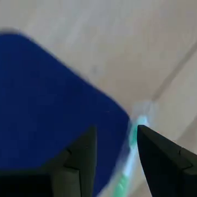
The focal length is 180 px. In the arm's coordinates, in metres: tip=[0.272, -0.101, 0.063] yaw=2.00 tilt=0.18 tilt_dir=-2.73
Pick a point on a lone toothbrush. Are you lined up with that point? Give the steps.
Lone toothbrush: pixel (130, 157)
Going straight down, the gripper lands at: (109, 108)
Gap right in the image ≈ 0.023 m
Gap up in the image ≈ -0.053 m
Image right, in the arm's axes = (cos(yaw), sin(yaw)) = (cos(2.00), sin(2.00)) = (-0.416, 0.909)
Image up, in the arm's axes = (-sin(yaw), cos(yaw)) = (-0.909, -0.416)
Move = gap right × image right + gap up × image up = 0.023 × (-0.416, 0.909) + (-0.053) × (-0.909, -0.416) = (0.039, 0.043) m
Goal = tip + move = (0.272, -0.101) + (0.039, 0.043) = (0.311, -0.058) m
Length of the move = √(0.039² + 0.043²) = 0.058 m
Lined up (within 0.02 m)? 0.058 ≥ 0.02, so no
